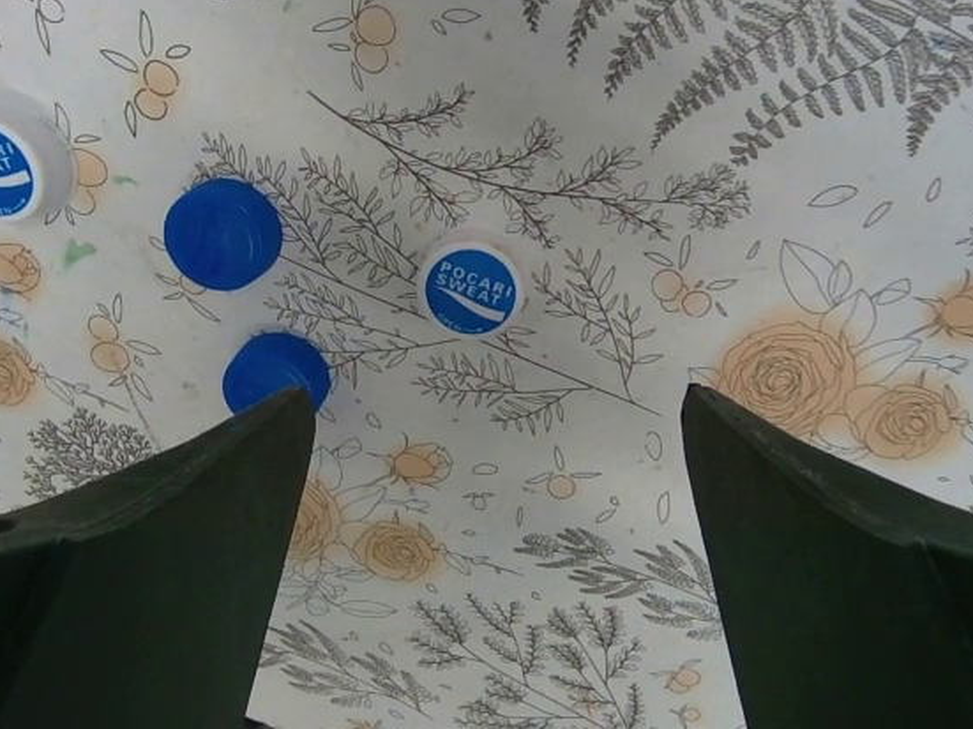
Prompt: Estimate how much forward motion is left before the fingertips come level with the white cap at 6,159.
Response: 6.6 cm

Prompt: How far is the blue cap at 223,225 laterally from where the fingertips are?
Response: 7.5 cm left

Prompt: In which lateral direction, left or right, does the white cap at 6,159 sit relative to the gripper?
Response: Left

Prompt: how much further forward from the gripper tips to the blue cap at 223,225
Response: 5.8 cm

